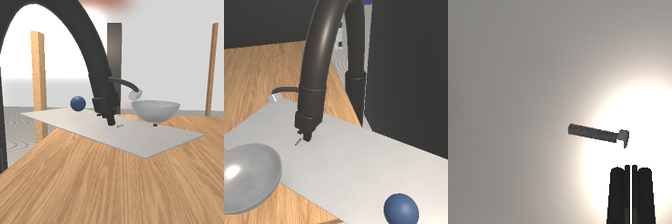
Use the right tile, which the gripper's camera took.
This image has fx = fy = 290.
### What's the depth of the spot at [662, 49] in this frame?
about 98 millimeters

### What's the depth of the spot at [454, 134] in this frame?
about 177 millimeters

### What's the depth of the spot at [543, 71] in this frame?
about 128 millimeters

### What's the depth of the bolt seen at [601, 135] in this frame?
about 124 millimeters

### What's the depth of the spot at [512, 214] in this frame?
about 197 millimeters

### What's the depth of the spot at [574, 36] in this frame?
about 112 millimeters

